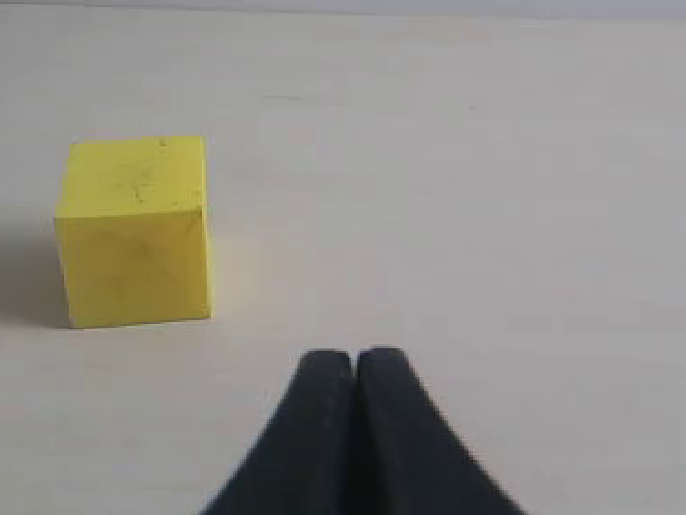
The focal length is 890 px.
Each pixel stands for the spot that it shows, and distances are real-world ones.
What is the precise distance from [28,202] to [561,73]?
0.351 meters

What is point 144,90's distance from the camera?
1.853 ft

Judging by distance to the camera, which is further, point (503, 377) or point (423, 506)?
point (503, 377)

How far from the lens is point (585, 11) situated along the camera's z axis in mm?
662

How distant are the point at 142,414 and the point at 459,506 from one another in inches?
11.50

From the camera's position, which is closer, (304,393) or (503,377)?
(304,393)

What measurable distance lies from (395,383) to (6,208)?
0.397 meters

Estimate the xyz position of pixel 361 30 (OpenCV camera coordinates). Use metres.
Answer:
(0.013, -0.167, 0.648)

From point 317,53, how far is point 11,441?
0.356m

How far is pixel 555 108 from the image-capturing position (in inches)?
22.14

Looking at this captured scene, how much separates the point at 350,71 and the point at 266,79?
5.7 cm

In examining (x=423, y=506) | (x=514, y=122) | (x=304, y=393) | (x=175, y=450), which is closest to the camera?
(x=423, y=506)

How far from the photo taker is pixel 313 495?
0.274ft

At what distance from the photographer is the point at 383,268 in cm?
43.1

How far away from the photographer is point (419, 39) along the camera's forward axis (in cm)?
63.7

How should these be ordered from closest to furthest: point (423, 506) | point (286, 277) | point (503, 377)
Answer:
point (423, 506)
point (503, 377)
point (286, 277)

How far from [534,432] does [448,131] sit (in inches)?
8.95

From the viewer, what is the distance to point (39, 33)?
623mm

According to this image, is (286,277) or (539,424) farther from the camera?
(286,277)

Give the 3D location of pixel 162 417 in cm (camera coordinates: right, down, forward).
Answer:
(-7.0, 6.1, 35.6)

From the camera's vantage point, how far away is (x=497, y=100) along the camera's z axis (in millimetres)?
567

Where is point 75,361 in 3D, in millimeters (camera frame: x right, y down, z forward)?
(-110, 42, 378)

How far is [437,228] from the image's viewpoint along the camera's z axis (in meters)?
0.457
